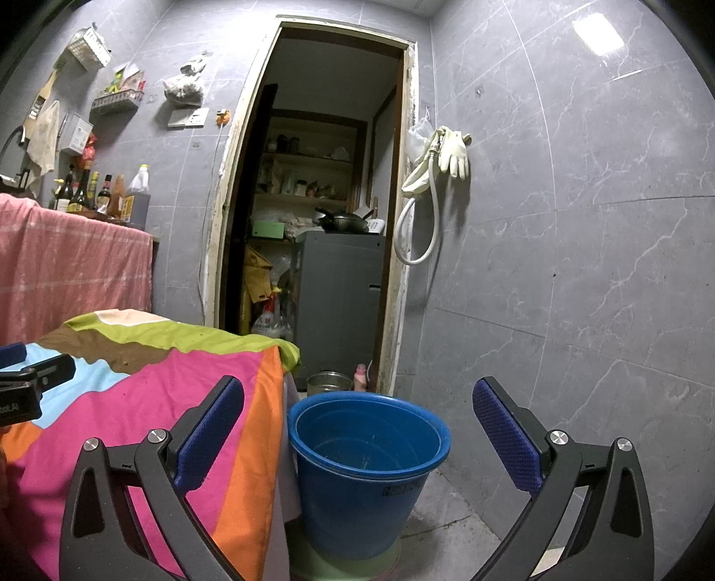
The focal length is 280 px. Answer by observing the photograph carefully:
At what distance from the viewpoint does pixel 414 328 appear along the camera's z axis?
109.0cm

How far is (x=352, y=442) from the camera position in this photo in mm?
532

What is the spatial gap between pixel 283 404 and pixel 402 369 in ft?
2.73

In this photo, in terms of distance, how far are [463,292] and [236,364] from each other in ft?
2.36

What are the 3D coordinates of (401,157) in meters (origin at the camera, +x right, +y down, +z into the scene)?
(0.200, -0.600, 1.050)

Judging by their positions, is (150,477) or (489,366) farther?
(489,366)

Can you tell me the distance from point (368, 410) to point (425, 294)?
656mm

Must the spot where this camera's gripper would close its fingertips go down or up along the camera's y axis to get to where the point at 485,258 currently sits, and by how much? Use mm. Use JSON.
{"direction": "up", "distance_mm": 154}

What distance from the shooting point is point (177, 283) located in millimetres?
849

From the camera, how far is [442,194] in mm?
990

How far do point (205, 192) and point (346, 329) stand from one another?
3.064ft

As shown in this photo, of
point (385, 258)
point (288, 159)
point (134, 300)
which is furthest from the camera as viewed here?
point (288, 159)

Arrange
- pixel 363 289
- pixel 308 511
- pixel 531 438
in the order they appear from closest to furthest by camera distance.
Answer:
pixel 531 438 → pixel 308 511 → pixel 363 289

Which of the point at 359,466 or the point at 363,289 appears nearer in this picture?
the point at 359,466

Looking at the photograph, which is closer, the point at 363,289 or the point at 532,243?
the point at 532,243

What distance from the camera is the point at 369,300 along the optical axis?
56.74 inches

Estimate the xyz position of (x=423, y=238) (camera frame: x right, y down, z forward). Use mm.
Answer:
(270, -236, 1046)

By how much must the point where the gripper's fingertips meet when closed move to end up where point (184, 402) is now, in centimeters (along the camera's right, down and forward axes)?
(-19.2, 8.1, 12.0)

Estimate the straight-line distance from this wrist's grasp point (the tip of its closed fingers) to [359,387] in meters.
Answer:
1.17

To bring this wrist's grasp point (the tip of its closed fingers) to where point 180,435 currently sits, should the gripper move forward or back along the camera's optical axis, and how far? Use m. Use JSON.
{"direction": "back", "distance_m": 0.062}

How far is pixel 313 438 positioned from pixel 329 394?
9.5 cm

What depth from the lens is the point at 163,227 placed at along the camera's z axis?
0.81 m

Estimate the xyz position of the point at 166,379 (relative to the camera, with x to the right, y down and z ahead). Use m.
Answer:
(-0.242, 0.104, 0.283)

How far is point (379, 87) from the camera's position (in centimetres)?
161.3

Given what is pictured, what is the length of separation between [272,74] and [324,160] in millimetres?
892

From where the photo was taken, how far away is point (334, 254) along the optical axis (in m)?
1.36

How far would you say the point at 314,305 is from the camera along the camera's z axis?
1356mm
